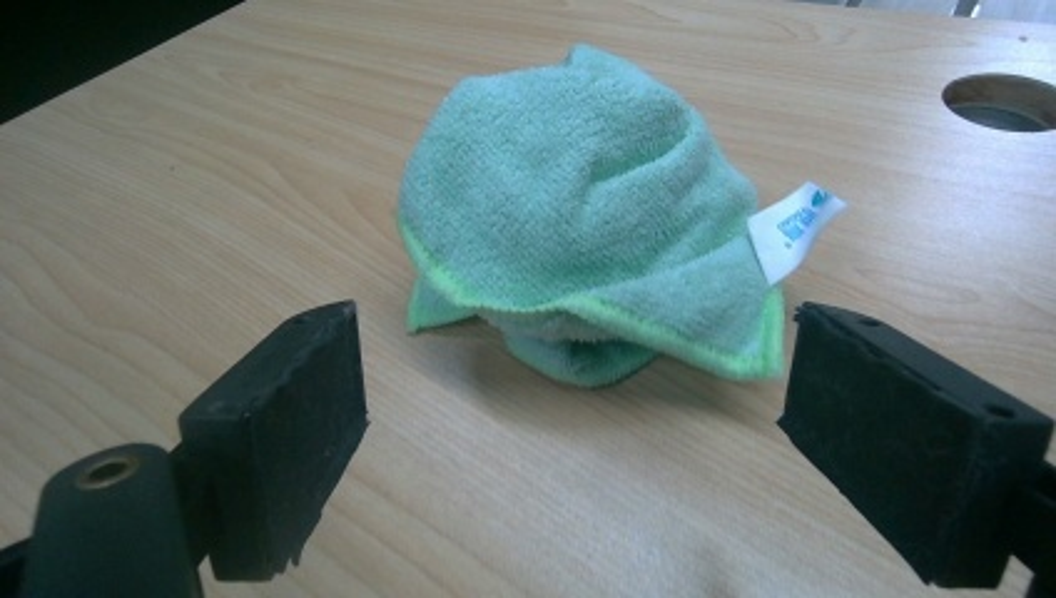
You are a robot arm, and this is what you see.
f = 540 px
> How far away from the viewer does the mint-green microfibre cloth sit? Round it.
Its depth is about 6 in.
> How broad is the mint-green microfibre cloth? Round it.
It measures about 4 in.
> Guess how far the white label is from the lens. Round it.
I'd estimate 6 in.
